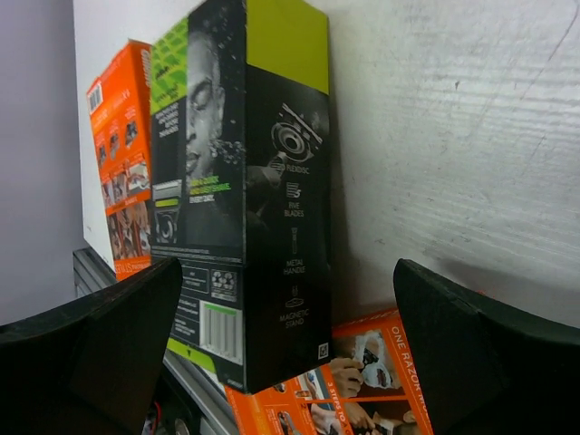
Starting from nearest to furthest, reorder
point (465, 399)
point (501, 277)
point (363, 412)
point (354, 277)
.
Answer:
point (465, 399), point (501, 277), point (363, 412), point (354, 277)

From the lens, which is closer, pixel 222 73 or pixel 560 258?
pixel 560 258

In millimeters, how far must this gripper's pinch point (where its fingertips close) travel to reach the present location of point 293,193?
33

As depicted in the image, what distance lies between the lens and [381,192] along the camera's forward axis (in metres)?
0.179

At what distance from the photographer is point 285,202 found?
0.530ft

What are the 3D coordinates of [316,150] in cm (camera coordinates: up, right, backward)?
(3.2, 1.4, -17.6)

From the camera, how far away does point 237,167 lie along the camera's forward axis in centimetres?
15.0

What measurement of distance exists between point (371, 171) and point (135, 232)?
0.618 feet

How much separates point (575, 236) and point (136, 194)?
0.259m

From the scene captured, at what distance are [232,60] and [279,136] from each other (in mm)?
39

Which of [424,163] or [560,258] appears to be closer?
[560,258]

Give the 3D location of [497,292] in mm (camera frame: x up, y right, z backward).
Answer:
(-31, 87, -146)

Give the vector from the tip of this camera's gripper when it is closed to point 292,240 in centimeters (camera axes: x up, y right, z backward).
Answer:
(0.8, 0.5, -1.4)

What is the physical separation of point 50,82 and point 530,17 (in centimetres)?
57.3

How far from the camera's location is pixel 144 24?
0.328 metres

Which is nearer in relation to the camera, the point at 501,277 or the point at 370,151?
the point at 501,277

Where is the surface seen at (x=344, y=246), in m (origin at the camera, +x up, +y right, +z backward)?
(-0.017, 0.032, -0.199)

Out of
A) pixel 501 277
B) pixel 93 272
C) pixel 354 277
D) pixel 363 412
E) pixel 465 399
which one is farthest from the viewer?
pixel 93 272

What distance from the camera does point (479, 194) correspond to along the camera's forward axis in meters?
0.146

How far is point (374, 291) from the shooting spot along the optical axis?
0.189 meters

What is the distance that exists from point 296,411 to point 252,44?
0.196 m

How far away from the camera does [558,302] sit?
0.432ft

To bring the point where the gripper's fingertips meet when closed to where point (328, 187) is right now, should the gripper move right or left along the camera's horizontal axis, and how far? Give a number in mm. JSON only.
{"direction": "right", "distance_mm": 23}

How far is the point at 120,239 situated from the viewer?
0.975ft

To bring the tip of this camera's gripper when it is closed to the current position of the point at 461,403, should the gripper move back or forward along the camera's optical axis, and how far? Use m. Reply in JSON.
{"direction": "back", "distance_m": 0.059}

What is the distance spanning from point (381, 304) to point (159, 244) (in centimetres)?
12.7

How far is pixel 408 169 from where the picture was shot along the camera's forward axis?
0.548ft
